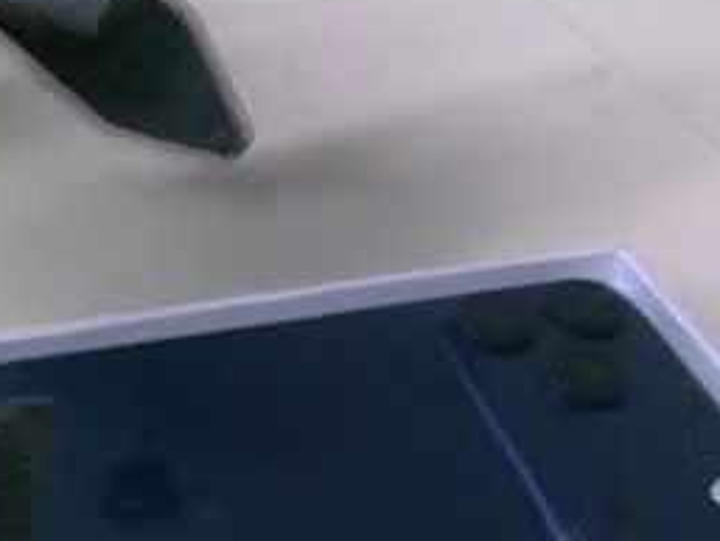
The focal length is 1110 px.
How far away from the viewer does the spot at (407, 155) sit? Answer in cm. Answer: 29.2 cm
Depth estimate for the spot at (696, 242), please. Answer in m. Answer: 0.268 m
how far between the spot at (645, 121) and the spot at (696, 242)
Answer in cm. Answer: 6.0 cm
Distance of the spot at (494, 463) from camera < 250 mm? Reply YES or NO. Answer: YES
